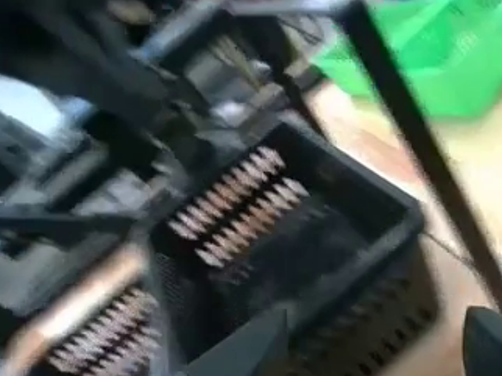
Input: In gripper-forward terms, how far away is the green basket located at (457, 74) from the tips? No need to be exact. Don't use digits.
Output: thirty-four centimetres
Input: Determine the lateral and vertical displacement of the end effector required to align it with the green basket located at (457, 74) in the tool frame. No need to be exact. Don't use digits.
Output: right ten centimetres, up four centimetres
